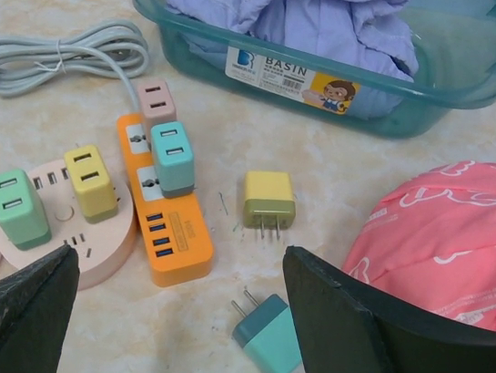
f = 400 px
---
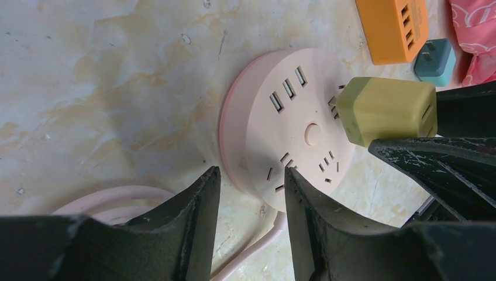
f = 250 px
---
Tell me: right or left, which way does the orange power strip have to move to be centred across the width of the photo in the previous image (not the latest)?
Right.
